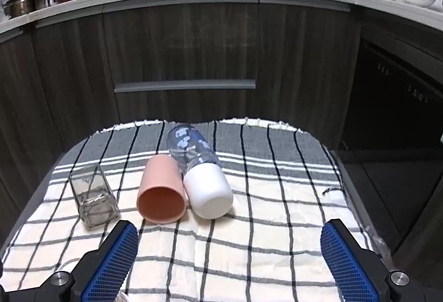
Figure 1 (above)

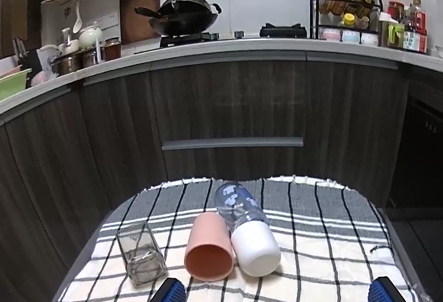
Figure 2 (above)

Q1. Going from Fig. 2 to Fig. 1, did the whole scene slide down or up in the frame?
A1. Up

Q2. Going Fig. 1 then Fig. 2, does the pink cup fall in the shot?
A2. Yes

